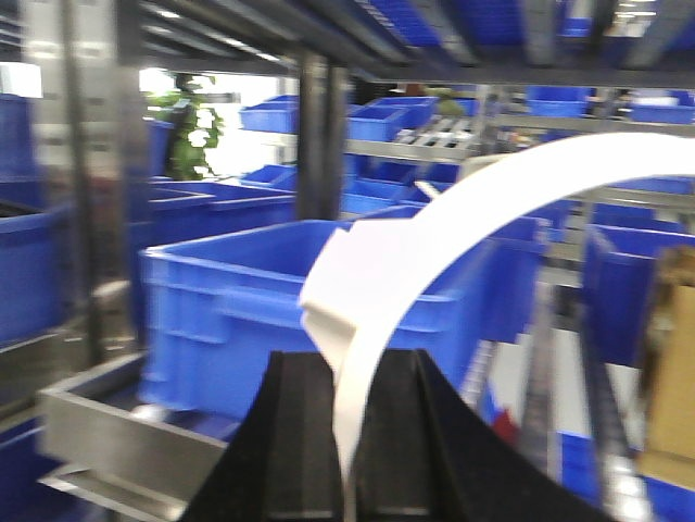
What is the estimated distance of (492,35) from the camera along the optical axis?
3.410ft

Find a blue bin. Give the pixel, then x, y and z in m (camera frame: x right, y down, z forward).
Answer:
(228, 315), at (-0.111, 0.068, 0.504)

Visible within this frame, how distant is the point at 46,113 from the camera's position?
1.965ft

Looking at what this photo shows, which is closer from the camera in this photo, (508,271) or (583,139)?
(583,139)

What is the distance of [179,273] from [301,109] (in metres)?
0.594

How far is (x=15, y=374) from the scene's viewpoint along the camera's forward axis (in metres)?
0.693

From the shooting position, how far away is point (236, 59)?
1.251 metres

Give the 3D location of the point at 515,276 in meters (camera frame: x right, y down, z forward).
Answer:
(0.281, 0.054, 0.890)

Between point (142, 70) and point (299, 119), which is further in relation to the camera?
point (299, 119)

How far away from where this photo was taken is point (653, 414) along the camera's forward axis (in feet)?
1.644

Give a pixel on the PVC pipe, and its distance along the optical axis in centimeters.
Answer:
(434, 231), 10.7 centimeters

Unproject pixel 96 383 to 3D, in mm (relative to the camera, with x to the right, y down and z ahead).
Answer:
(-287, 160, 618)

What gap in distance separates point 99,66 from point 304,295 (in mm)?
605

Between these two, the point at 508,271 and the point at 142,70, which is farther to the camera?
the point at 508,271

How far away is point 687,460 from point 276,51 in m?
0.965

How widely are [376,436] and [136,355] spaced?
664 mm

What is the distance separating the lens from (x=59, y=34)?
593 mm

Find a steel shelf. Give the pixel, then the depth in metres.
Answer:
[109,419], 0.547 metres

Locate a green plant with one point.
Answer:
(197, 132)

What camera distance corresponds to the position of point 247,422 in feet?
0.303

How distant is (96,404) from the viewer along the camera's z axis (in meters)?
0.568
